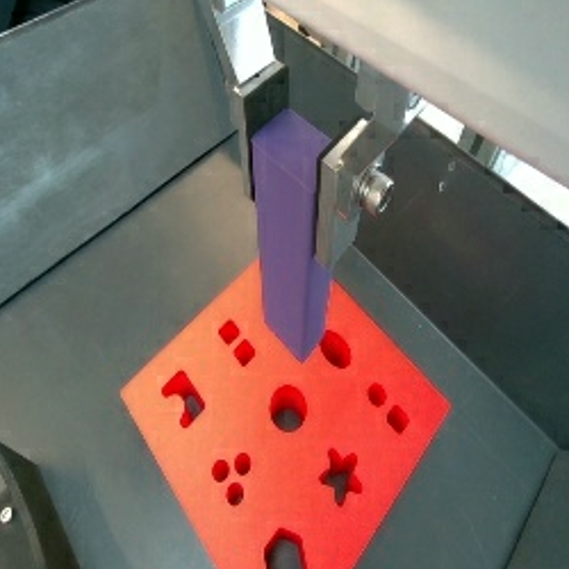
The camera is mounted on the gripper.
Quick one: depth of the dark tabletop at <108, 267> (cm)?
About 46.3 cm.
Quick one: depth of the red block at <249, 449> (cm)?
About 31.9 cm.
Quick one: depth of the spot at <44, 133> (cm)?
About 45.5 cm.
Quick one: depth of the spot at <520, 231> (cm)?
About 33.0 cm.
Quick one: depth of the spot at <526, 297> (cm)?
About 34.7 cm.
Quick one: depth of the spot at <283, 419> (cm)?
About 37.6 cm.
